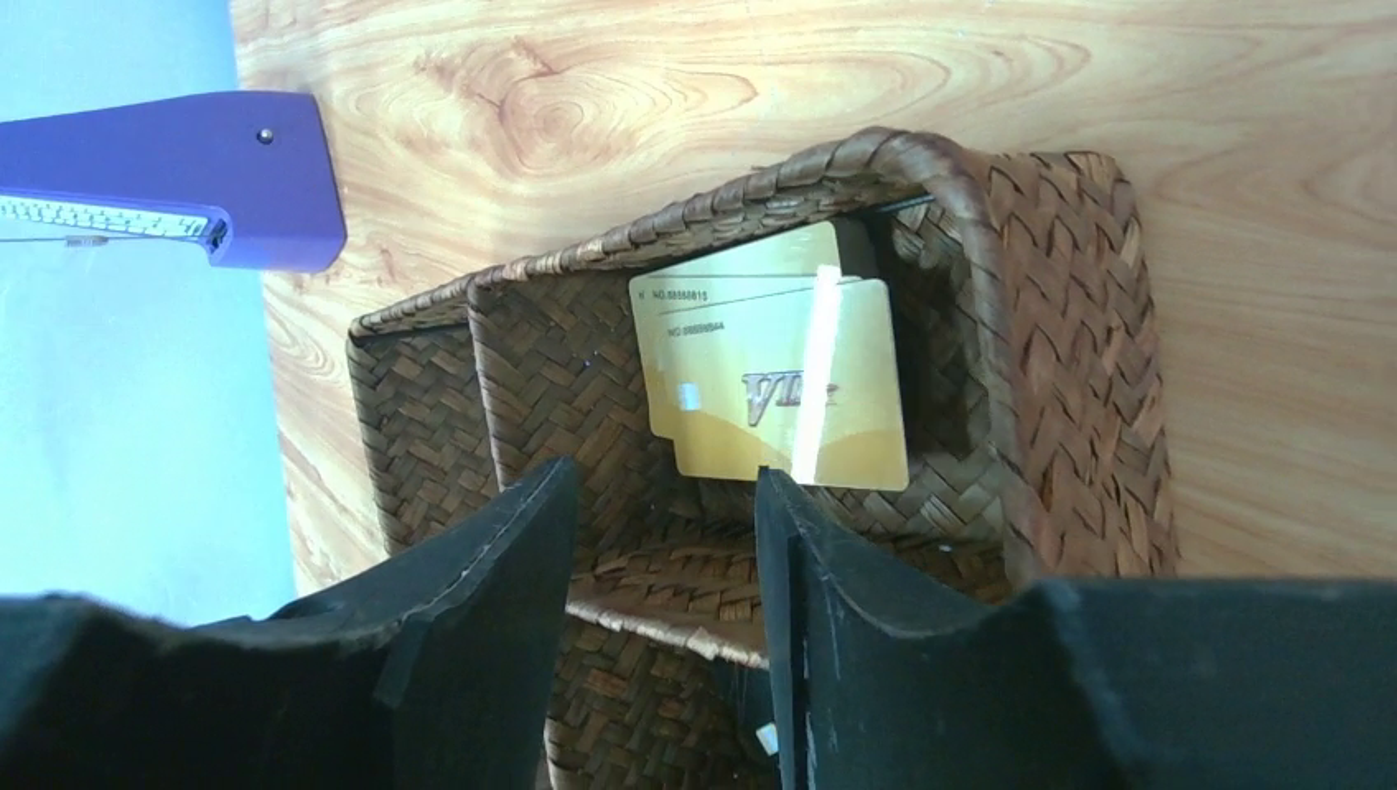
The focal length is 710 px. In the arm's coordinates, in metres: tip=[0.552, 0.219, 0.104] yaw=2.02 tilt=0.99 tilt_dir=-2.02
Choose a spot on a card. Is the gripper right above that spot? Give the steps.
Card: at (783, 362)
Spot straight below the gripper: (827, 429)
Error right in the picture ≈ -0.015 m
Error up in the picture ≈ 0.017 m
Picture right, in the arm's axes = (cos(yaw), sin(yaw)) = (cos(2.02), sin(2.02)) = (-0.434, 0.901)
Picture up, in the arm's axes = (-sin(yaw), cos(yaw)) = (-0.901, -0.434)
Move = error right × picture right + error up × picture up = -0.015 × (-0.434, 0.901) + 0.017 × (-0.901, -0.434) = (-0.009, -0.021) m
Goal = tip + move = (0.552, 0.219) + (-0.009, -0.021) = (0.543, 0.198) m
Distance to move = √((-0.009)² + (-0.021)²) = 0.023 m
Lined up (within 0.02 m)? 0.023 ≥ 0.02, so no
